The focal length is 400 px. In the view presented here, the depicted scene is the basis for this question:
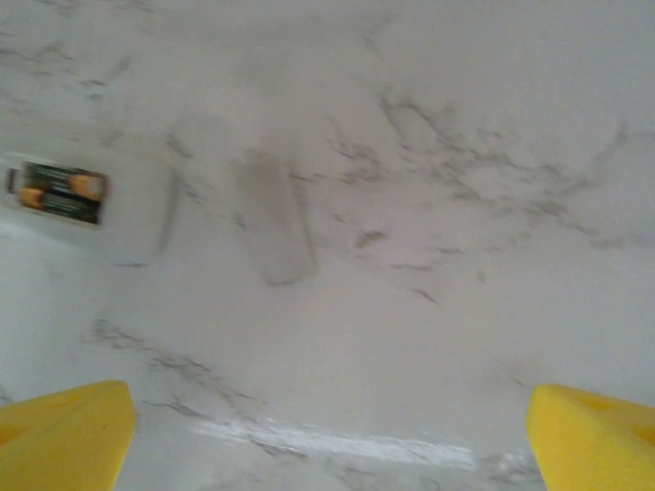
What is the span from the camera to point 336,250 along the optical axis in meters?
0.178

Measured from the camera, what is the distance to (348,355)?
0.180 m

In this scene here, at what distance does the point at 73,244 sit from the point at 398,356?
15.8 cm

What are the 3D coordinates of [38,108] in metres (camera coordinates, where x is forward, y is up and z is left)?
(0.207, 0.073, 0.150)

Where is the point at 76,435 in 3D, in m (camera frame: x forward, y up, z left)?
(0.075, -0.035, 0.047)

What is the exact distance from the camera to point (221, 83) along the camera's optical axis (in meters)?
0.186

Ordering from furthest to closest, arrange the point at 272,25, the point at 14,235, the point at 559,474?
the point at 14,235
the point at 272,25
the point at 559,474

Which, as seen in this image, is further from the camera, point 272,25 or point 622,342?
point 272,25

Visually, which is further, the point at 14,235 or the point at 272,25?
the point at 14,235

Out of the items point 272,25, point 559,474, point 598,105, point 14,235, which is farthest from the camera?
point 14,235

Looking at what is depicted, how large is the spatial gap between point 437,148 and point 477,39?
0.046 m

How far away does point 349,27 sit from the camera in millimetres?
172

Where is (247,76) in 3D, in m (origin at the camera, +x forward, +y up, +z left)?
(0.183, 0.079, 0.037)

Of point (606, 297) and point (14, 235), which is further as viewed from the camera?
point (14, 235)

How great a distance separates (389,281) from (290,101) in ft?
0.299

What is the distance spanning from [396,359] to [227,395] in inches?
3.27

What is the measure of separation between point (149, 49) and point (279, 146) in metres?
0.082

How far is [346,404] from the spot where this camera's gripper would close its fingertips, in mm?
95

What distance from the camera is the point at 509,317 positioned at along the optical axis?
0.165m

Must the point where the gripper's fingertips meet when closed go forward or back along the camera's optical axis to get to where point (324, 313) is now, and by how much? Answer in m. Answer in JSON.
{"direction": "forward", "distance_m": 0.088}

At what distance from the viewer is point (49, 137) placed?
0.206 m

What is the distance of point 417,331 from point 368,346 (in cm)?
2.2

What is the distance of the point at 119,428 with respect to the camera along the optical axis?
0.089 m

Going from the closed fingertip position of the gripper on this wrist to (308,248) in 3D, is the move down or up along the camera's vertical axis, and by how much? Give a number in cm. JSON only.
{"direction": "up", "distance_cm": 3.6}

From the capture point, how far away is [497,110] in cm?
16.2

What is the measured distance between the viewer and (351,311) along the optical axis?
0.586 ft

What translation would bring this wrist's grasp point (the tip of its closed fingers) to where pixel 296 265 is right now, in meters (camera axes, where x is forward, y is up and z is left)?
(0.084, 0.029, 0.014)
